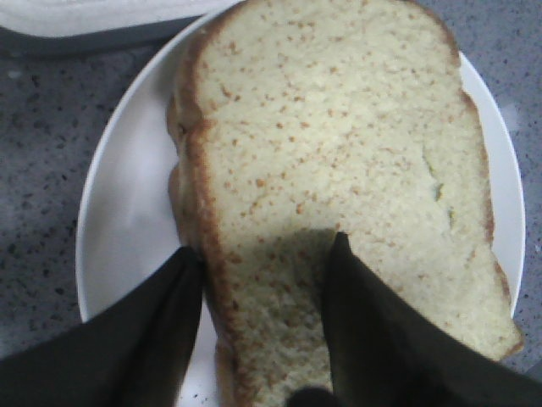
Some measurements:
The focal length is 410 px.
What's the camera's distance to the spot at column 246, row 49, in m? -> Approx. 0.119 metres
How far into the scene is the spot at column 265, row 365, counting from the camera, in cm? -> Approx. 12.0 centimetres
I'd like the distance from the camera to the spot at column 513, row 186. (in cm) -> Approx. 18.8 centimetres
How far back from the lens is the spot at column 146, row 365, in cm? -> Approx. 7.8 centimetres
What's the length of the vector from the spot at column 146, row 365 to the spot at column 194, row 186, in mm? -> Approx. 49 millimetres
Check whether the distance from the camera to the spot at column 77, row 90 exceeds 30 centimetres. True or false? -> False
